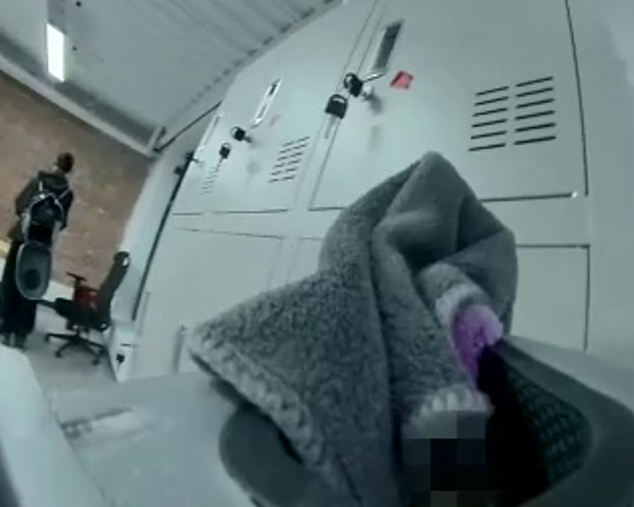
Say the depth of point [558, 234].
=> 13.5 cm.
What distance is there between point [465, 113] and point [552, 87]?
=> 7.3 cm.
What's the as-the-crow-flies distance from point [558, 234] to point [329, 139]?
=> 27.4 cm.
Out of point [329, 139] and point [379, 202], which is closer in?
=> Point [379, 202].
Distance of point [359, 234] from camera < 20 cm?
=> Yes.
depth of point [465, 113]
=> 20.5 cm.
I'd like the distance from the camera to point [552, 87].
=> 14.8 cm.
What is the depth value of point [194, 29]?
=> 226.3 cm.
